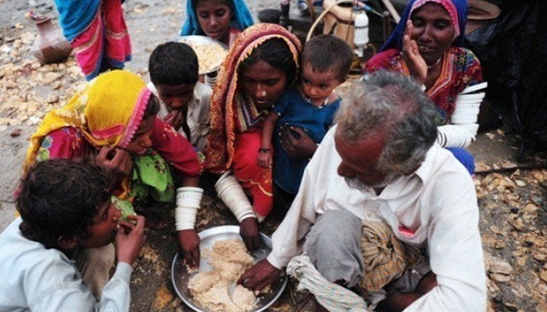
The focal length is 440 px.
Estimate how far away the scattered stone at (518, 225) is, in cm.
285.2
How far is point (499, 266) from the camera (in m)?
2.570
